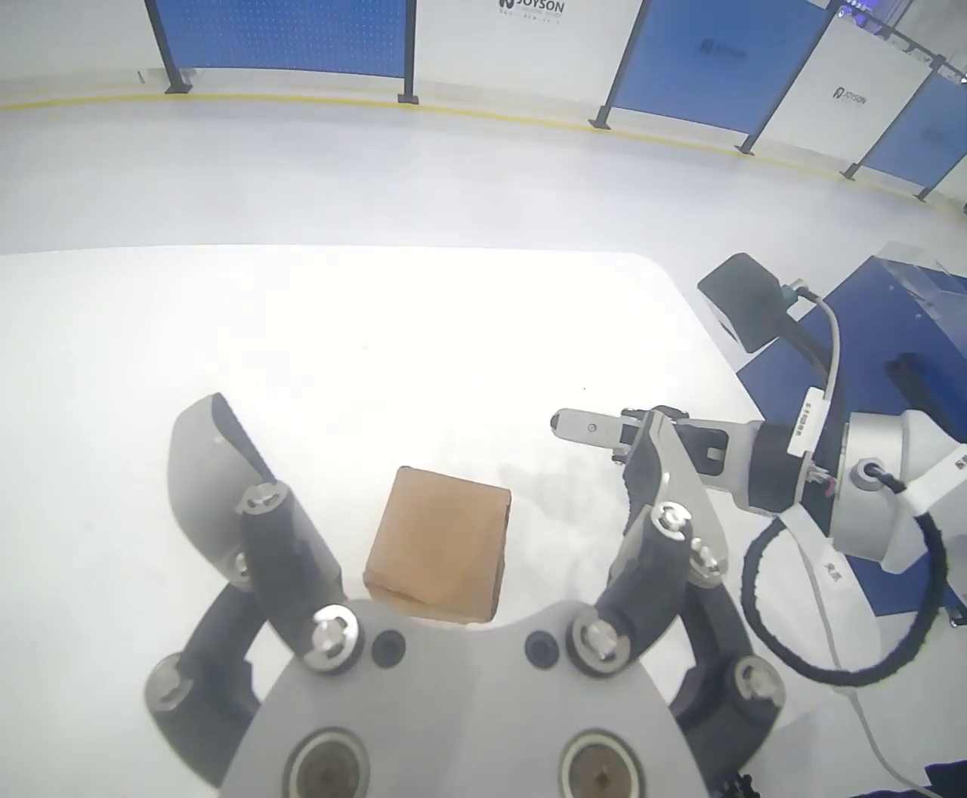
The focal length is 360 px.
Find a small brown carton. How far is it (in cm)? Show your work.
Pixel: (437, 551)
Edges: (376, 533), (504, 562)
Size in pixels = √((504 − 376)² + (562 − 533)²) = 131 px
Actual size ≈ 8.2 cm
Depth = focal length × actual size / size in pixels = 360 × 8.2 / 131 = 22.5 cm
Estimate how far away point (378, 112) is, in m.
2.357
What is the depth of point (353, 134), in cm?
216.0
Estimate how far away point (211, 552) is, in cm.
7.2
